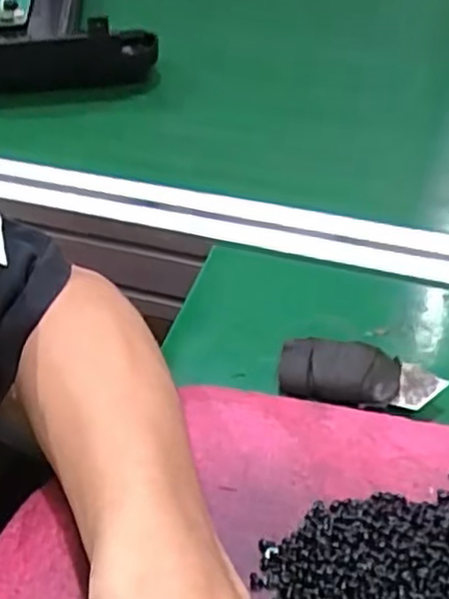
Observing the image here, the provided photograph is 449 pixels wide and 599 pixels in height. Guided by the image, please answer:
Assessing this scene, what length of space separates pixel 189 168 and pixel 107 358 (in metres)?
0.23

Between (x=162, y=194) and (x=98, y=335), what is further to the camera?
(x=162, y=194)

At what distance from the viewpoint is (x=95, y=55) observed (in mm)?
555

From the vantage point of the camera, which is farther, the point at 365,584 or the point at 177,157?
the point at 177,157

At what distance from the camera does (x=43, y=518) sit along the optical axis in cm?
29.0

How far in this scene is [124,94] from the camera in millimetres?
561

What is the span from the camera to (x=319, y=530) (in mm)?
277

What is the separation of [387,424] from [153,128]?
0.31 m

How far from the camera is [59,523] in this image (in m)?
0.29

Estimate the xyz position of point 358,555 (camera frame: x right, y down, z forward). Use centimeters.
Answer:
(5.0, 9.6, 26.1)

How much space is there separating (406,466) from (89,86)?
0.40 m

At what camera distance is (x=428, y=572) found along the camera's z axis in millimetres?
255

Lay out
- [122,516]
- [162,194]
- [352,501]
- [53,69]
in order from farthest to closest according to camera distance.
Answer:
[53,69] > [162,194] > [352,501] > [122,516]

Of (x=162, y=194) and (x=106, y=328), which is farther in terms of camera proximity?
(x=162, y=194)

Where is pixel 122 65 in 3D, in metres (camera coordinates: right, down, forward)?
(-0.082, -0.182, 0.570)

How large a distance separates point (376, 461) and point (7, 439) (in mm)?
832

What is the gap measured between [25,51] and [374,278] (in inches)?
13.10

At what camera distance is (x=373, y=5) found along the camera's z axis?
0.89 meters

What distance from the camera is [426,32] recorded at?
0.95 metres

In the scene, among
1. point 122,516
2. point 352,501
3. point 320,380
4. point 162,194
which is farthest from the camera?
point 162,194

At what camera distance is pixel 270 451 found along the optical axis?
30.9 centimetres

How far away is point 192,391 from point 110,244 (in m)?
0.17

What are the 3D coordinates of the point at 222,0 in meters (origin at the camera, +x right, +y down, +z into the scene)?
(-0.008, -0.398, 1.007)
